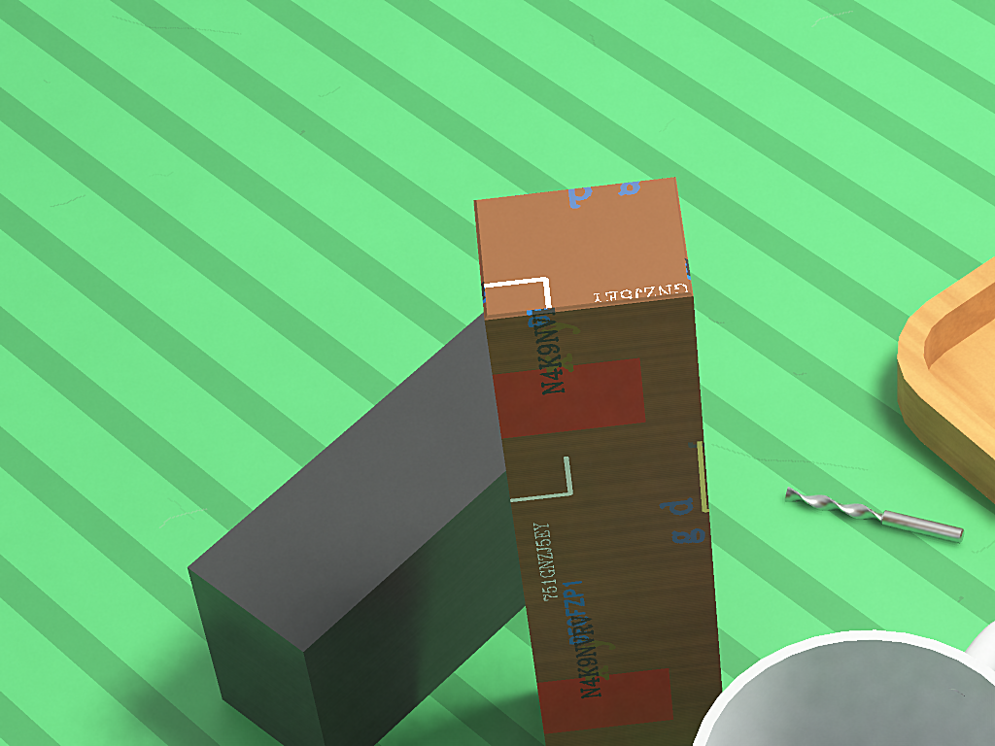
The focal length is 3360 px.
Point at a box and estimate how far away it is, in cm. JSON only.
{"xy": [604, 457], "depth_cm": 82.2}
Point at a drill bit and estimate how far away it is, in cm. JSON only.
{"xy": [883, 517], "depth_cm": 98.2}
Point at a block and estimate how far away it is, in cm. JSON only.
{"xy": [370, 563], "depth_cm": 91.5}
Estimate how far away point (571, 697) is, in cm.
89.6
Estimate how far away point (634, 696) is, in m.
0.90
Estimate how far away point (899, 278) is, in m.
1.05
